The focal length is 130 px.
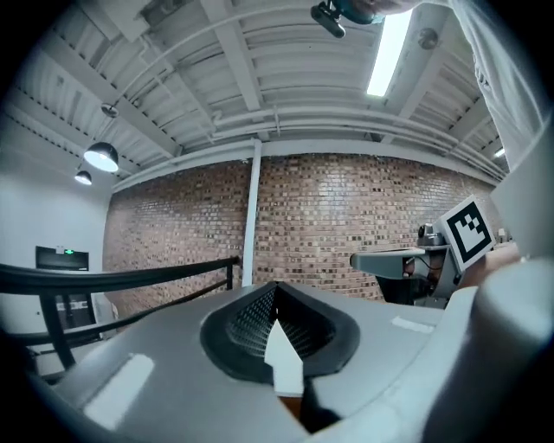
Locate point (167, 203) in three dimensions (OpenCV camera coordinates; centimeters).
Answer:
(-178.4, -25.3, 176.9)

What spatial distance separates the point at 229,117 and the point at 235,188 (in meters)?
0.88

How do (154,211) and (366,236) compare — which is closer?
(366,236)

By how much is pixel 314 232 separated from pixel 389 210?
3.333 ft

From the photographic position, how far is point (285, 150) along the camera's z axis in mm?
1676

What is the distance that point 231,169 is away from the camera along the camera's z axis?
172.6 centimetres

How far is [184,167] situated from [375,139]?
3202 millimetres

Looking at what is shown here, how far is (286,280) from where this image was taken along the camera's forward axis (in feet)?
4.40

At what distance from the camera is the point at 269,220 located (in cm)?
151.1

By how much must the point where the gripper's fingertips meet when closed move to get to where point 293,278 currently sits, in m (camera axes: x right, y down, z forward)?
(0.169, 0.587, 1.229)

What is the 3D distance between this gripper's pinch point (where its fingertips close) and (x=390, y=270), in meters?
0.12

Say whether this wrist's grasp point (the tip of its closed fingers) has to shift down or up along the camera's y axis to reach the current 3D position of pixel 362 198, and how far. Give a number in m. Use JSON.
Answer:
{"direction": "up", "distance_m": 0.305}

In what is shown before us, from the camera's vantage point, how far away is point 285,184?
5.186ft

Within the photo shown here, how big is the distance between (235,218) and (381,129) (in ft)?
7.54

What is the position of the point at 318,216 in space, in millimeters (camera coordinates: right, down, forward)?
(472, -28, 1447)

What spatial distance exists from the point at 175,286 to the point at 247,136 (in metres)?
2.53

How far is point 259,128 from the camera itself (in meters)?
1.42

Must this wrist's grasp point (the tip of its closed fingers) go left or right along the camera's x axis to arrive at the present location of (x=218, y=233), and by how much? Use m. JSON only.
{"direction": "left", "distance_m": 0.734}

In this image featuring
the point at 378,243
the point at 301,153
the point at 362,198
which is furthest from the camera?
the point at 301,153

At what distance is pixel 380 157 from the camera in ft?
4.90

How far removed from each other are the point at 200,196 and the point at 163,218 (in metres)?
0.81

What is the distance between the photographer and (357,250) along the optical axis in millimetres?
1304

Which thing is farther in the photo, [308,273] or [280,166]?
[280,166]

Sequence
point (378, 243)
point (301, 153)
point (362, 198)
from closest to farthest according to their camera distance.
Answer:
point (378, 243) < point (362, 198) < point (301, 153)

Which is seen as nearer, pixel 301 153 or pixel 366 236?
pixel 366 236

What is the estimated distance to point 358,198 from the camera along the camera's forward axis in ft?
4.67

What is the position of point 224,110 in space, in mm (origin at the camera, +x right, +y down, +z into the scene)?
(-713, -1499, 1416)
